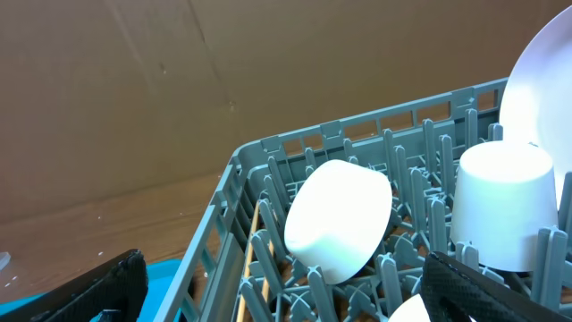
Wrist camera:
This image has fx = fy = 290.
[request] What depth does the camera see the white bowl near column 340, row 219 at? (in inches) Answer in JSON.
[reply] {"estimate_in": 9.0}
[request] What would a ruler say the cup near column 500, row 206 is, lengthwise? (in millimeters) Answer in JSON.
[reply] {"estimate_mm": 102}
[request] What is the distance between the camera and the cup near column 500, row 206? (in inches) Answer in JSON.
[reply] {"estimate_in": 8.2}
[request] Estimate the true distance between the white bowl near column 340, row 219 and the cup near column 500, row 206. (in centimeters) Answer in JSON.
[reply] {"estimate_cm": 11.6}
